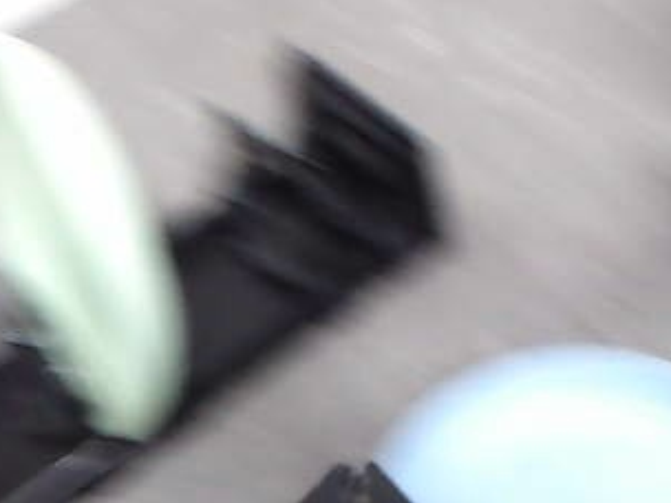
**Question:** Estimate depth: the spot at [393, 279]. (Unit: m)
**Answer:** 0.554 m.

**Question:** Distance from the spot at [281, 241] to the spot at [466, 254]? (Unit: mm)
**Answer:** 105 mm.

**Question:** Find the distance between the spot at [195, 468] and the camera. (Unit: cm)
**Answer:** 50.6 cm.

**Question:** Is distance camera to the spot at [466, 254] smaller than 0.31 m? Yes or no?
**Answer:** No.

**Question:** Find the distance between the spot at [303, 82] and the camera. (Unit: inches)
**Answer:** 22.3 in.

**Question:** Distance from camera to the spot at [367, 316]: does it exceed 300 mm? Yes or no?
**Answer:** Yes.

